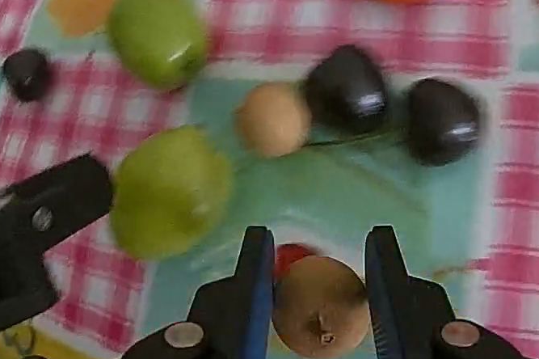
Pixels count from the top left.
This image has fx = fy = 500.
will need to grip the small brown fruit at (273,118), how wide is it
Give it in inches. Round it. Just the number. 1
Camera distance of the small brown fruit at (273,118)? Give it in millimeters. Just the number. 154
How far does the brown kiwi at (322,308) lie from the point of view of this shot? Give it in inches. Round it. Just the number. 4
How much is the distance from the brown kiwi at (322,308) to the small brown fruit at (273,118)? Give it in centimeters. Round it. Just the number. 6
